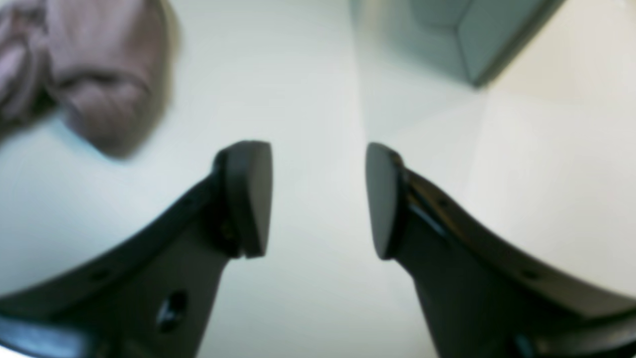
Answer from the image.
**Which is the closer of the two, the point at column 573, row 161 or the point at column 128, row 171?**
the point at column 128, row 171

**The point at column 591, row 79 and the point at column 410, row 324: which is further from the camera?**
the point at column 591, row 79

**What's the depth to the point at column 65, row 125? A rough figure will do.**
278 millimeters

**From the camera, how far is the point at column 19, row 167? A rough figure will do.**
264 millimeters

